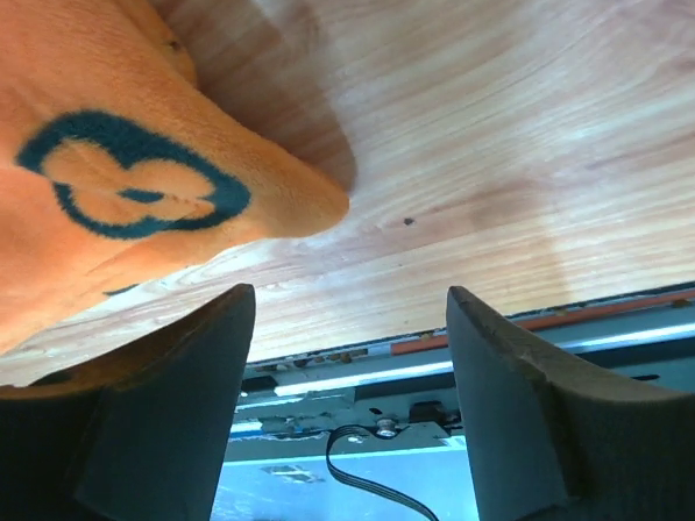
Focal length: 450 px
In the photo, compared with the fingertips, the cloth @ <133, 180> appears higher.
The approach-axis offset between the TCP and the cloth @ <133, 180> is 7 mm.
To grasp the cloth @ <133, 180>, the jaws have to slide left.
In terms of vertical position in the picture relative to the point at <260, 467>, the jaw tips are further up.
